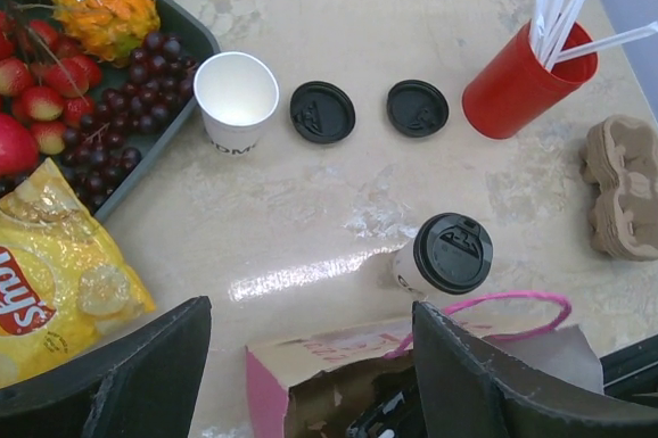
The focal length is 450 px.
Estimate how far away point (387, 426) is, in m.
0.272
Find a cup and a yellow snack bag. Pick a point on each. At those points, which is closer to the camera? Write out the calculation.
Cup: pixel (237, 89), depth ≈ 47.7 cm
Yellow snack bag: pixel (49, 280), depth ≈ 40.0 cm
Compare the depths: 40.0 < 47.7
Closer: yellow snack bag
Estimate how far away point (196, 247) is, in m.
0.524
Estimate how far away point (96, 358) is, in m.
0.089
